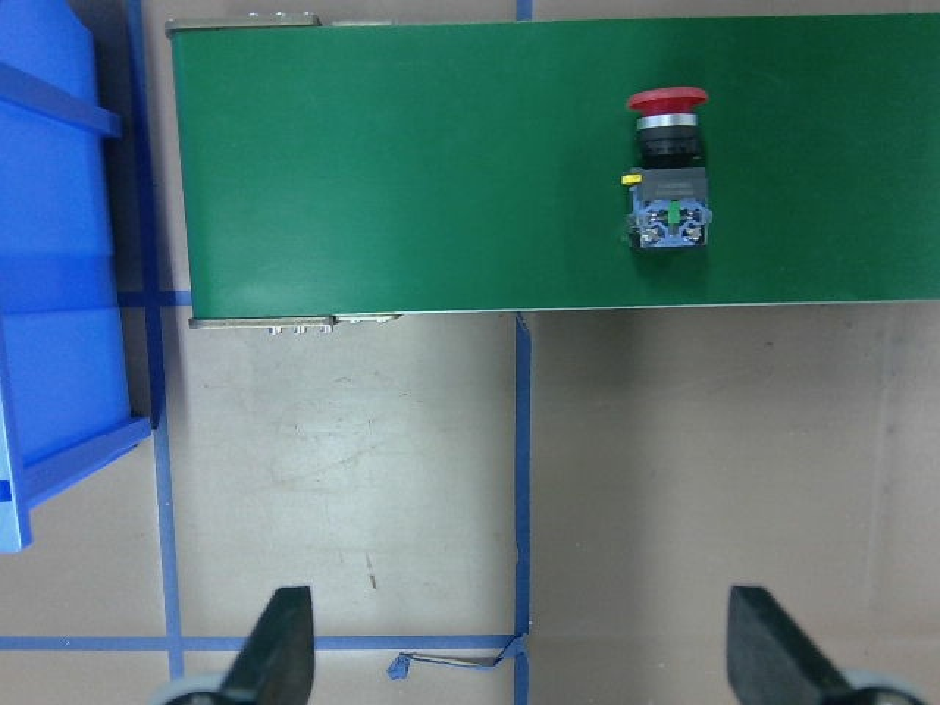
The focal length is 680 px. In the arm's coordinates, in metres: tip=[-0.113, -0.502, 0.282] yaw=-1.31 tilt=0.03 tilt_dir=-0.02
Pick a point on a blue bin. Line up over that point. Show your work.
Blue bin: pixel (66, 422)
Going straight down, the gripper lands at: (492, 406)
Error right in the picture ≈ -0.235 m
Error up in the picture ≈ 0.007 m, ignoring height (the point only appears below the landing spot because of the viewpoint)
Picture right, in the arm's axes = (cos(yaw), sin(yaw)) = (cos(-1.31), sin(-1.31)) = (0.258, -0.966)
Picture up, in the arm's axes = (-sin(yaw), cos(yaw)) = (0.966, 0.258)
Move = error right · picture right + error up · picture up = -0.235 · (0.258, -0.966) + 0.007 · (0.966, 0.258) = (-0.054, 0.229) m
Target = tip + move = (-0.113, -0.502) + (-0.054, 0.229) = (-0.167, -0.273) m
Distance to move = √((-0.054)² + 0.229²) = 0.235 m
Lined up to begin with (within 0.02 m)? 0.235 ≥ 0.02, so no
